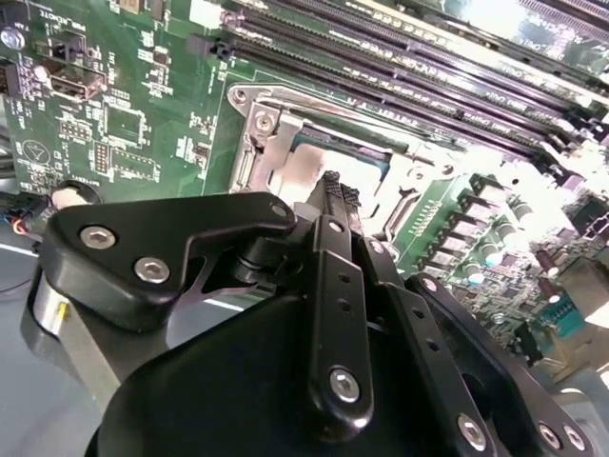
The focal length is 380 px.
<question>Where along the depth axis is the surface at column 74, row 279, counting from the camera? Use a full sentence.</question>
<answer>The z-distance from the camera to the surface at column 74, row 279 is 68 mm.</answer>
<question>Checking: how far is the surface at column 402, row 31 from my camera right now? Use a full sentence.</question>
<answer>From the viewpoint of this photo, the surface at column 402, row 31 is 131 mm away.</answer>
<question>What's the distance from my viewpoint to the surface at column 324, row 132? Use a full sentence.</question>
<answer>Seen from the camera, the surface at column 324, row 132 lies at a depth of 154 mm.</answer>
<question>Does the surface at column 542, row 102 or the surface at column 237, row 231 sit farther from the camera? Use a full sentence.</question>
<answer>Of the two, the surface at column 542, row 102 and the surface at column 237, row 231, the farther is the surface at column 542, row 102.</answer>
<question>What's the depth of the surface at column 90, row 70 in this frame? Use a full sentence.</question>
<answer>From where the picture was taken, the surface at column 90, row 70 is about 149 mm away.</answer>
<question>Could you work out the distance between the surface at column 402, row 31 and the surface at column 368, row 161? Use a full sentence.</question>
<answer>The distance from the surface at column 402, row 31 to the surface at column 368, row 161 is 50 mm.</answer>
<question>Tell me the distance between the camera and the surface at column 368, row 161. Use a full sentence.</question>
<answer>The estimated depth of the surface at column 368, row 161 from the camera is 160 mm.</answer>
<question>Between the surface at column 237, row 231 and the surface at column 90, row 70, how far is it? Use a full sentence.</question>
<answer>Between the surface at column 90, row 70 and the surface at column 237, row 231, the distance is 107 mm.</answer>
